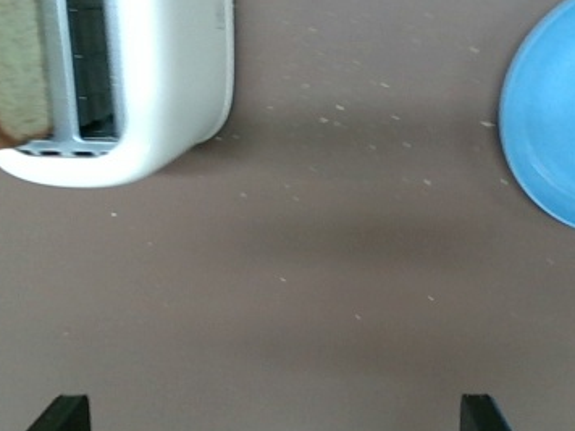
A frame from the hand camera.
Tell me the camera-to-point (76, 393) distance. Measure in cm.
Approx. 67.6 cm

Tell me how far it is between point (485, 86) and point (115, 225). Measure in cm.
Approx. 34.8 cm

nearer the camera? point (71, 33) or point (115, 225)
Point (71, 33)

